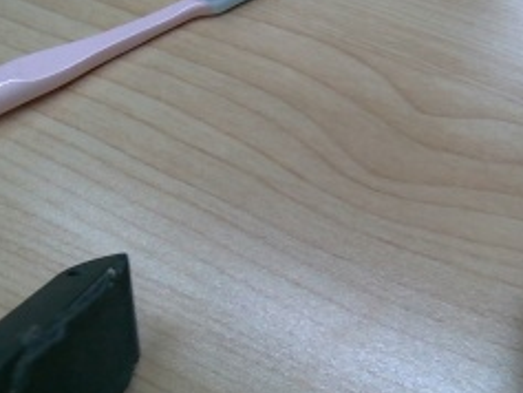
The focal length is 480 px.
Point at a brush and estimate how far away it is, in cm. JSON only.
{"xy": [18, 78], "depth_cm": 13.0}
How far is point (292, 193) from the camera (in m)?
0.118
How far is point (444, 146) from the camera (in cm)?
12.4
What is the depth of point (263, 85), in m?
0.135
